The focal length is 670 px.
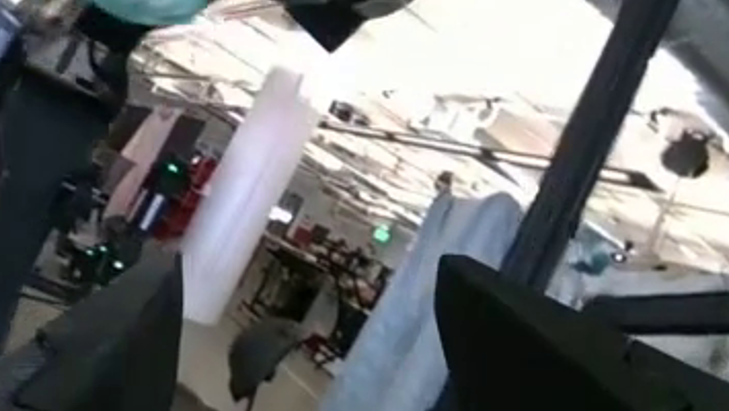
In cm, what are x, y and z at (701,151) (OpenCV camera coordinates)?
(184.0, -31.1, 399.7)

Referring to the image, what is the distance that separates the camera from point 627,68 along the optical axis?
55.8 centimetres

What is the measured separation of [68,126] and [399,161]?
461.5 cm

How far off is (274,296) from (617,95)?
4.793 meters

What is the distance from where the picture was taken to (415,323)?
3.289 m

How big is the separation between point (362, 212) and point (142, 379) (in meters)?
4.942

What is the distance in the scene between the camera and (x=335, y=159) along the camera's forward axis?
5093 mm

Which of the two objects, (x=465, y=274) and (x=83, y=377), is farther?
(x=465, y=274)

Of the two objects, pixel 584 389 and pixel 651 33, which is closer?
pixel 584 389

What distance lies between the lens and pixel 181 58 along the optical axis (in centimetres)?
433.4

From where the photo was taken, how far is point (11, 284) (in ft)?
1.302

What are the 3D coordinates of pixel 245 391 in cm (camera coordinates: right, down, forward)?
(-37.6, 57.7, 206.7)

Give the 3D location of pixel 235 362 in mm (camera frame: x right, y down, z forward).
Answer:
(-430, 514, 2168)

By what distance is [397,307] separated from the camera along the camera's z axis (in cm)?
339.9

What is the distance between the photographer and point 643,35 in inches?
22.12

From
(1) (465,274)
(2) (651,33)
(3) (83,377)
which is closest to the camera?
(3) (83,377)

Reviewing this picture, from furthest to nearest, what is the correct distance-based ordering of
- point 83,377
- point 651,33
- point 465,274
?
point 651,33 → point 465,274 → point 83,377

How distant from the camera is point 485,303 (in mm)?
92

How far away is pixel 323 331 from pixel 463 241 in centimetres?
196.6

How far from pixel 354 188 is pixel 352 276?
25.85 inches

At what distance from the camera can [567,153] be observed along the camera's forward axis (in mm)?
563

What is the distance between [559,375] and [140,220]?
1620 millimetres
